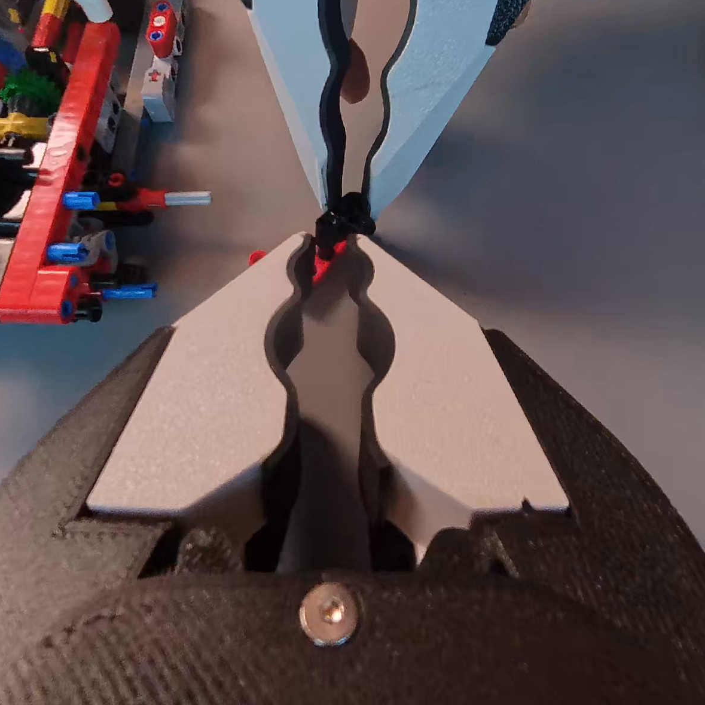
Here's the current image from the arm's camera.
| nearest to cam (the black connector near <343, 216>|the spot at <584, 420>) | The spot at <584, 420> |
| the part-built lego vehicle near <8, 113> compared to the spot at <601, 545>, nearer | The spot at <601, 545> |
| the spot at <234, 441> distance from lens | 0.075 m |
